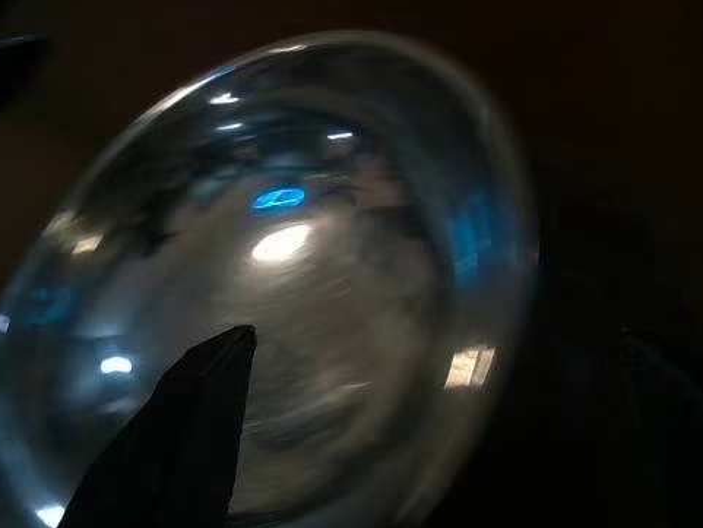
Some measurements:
Can the camera see the bowl right now? Answer yes or no. Yes
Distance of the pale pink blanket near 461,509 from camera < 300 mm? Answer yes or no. This image doesn't seem to have a pale pink blanket in it.
Pick the farther one: the surface at 231,303 or the surface at 173,370. Use a full sentence. Given the surface at 231,303 and the surface at 173,370, the farther one from the lens is the surface at 231,303.
